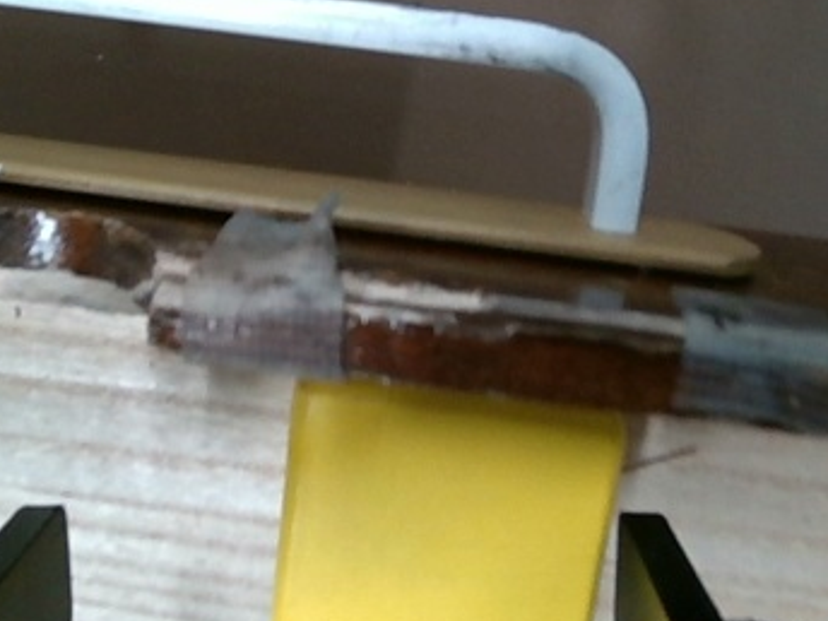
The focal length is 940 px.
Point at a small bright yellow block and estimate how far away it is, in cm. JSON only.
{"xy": [446, 516], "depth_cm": 14.5}
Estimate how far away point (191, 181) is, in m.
0.145
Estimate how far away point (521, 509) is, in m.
0.144
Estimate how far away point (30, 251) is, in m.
0.129
